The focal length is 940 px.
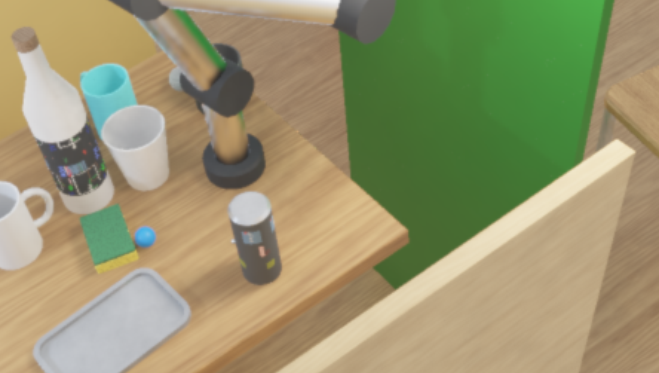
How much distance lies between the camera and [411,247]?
206.6cm

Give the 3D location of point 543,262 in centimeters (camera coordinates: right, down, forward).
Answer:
(18.9, 6.7, 85.0)

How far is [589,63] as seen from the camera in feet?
4.237

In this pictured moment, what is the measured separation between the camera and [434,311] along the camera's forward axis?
770 millimetres

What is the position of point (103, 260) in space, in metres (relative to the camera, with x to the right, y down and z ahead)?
(-0.304, 0.100, 1.233)

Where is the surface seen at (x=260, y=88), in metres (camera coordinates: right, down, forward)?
(-0.206, -0.291, 2.777)

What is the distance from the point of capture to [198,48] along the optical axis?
1133 mm

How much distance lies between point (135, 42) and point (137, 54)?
28 mm

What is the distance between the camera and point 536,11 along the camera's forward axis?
1324mm

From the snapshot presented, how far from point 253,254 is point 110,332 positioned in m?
0.214

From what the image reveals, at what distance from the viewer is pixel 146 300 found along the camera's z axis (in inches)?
47.69

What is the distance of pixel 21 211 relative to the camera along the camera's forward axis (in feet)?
4.002

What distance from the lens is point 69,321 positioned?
3.900 ft

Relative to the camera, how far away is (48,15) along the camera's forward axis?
1604 mm
